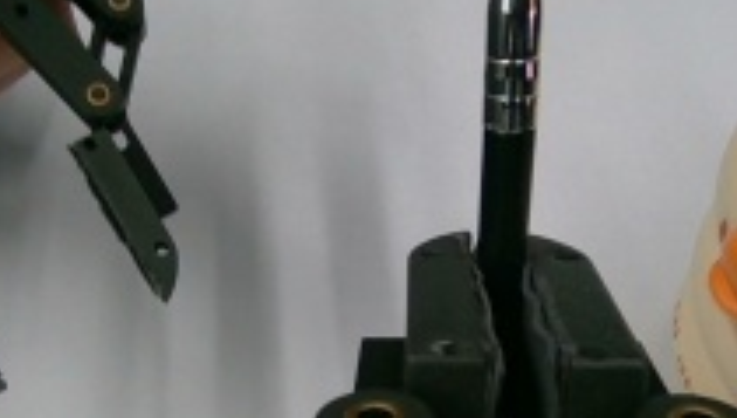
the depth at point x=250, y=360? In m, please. 0.261
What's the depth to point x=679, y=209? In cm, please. 26.5
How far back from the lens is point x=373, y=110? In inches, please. 12.5
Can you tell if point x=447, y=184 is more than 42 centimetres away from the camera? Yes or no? no
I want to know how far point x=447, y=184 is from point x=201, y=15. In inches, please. 6.2
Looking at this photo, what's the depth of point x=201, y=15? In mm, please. 371
